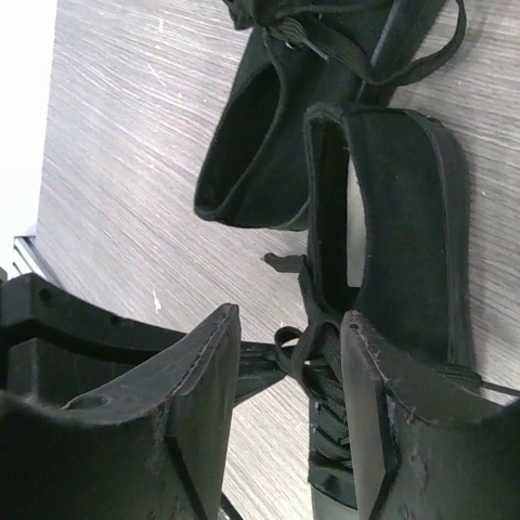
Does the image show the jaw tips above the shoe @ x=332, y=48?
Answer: No.
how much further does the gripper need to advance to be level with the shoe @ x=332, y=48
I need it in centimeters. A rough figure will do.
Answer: Approx. 14 cm.
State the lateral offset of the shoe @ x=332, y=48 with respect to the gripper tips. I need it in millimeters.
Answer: Right by 19 mm.
